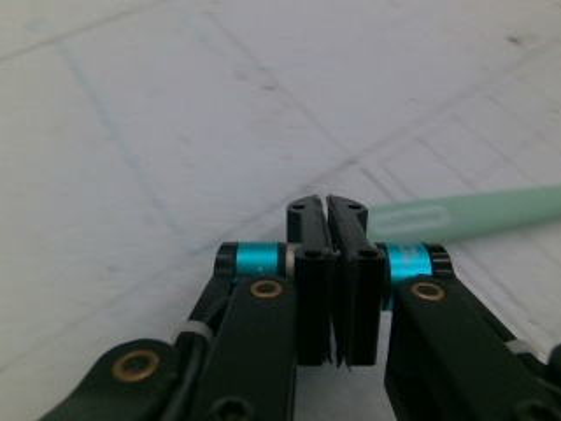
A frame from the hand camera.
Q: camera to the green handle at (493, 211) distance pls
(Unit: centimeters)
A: Seen from the camera, the green handle at (493, 211) lies at a depth of 12.1 cm.
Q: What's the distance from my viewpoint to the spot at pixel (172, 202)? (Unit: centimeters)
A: The spot at pixel (172, 202) appears at a camera distance of 12.3 cm.
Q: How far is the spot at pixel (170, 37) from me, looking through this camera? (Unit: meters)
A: The spot at pixel (170, 37) is at a depth of 0.168 m.
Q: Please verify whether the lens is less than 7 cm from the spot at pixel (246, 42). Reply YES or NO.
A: NO
